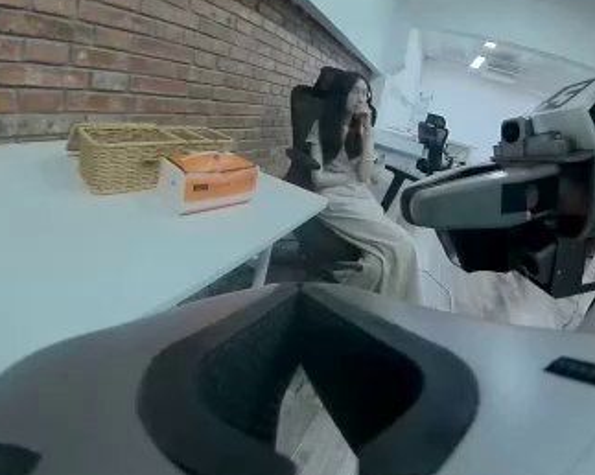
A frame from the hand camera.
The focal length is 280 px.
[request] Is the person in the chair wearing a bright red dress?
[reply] No, the clothes are pale.
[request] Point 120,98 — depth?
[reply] 25.3 in
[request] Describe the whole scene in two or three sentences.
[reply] A white table beside a brick wall holds a woven basket and an orange and white box. Beyond it, a person with long dark hair sits in a black office chair, resting a hand near the chin. Gripper parts fill the bottom of the view, and another piece of robotic equipment is on the right.
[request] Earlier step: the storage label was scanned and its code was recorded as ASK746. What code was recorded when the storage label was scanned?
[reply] ASK746
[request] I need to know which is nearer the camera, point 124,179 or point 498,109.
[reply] point 124,179
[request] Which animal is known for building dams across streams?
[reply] The beaver is known for building dams across streams.
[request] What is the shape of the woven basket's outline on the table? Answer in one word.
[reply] Rectangular
